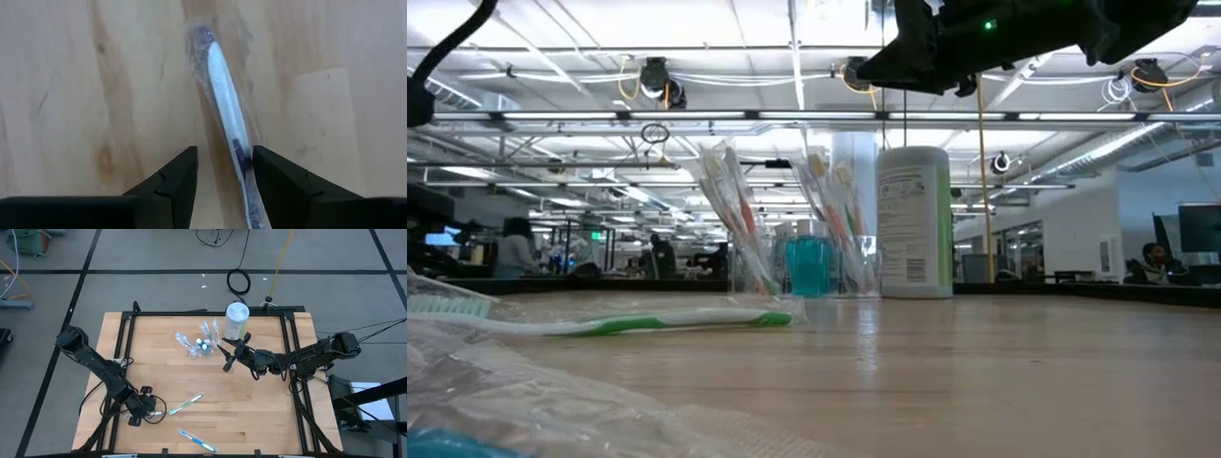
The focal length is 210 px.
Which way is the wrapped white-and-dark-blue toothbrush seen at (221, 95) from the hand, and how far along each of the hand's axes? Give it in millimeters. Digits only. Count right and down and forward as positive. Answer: -1, -29, +6
